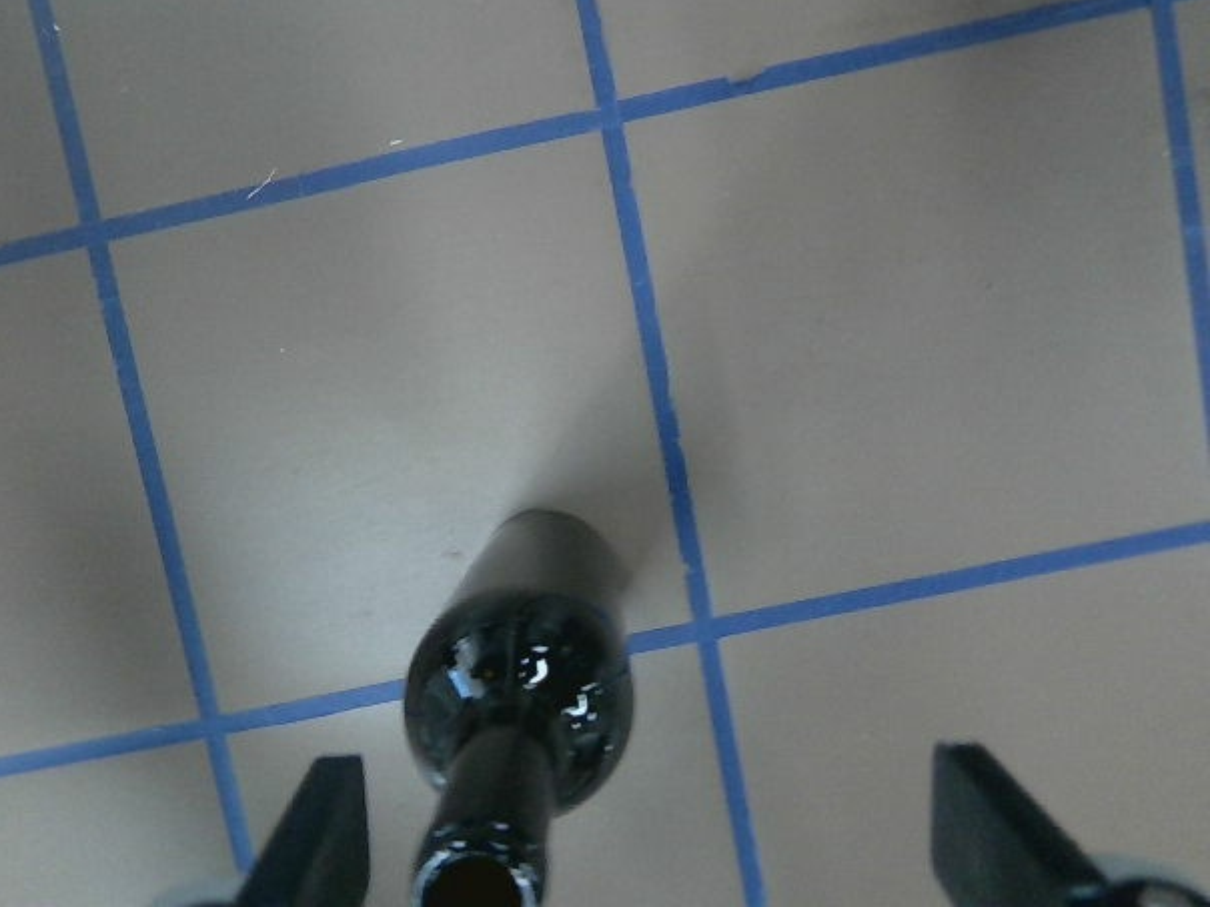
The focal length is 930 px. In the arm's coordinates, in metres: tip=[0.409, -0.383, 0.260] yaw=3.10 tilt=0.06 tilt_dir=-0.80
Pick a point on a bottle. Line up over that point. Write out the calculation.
Bottle: pixel (517, 695)
Where the gripper would land: (627, 521)
Offset right in the picture ≈ -0.033 m
Offset up in the picture ≈ -0.022 m
Picture right, in the arm's axes = (cos(yaw), sin(yaw)) = (cos(3.10), sin(3.10)) = (-0.999, 0.042)
Picture up, in the arm's axes = (-sin(yaw), cos(yaw)) = (-0.042, -0.999)
Move = offset right * picture right + offset up * picture up = -0.033 * (-0.999, 0.042) + (-0.022) * (-0.042, -0.999) = (0.034, 0.021) m
New position = tip + move = (0.409, -0.383) + (0.034, 0.021) = (0.443, -0.362) m
Length of the move = sqrt(0.034^2 + 0.021^2) = 0.040 m
Lined up before the move (within 0.02 m)? 0.040 >= 0.02, so no
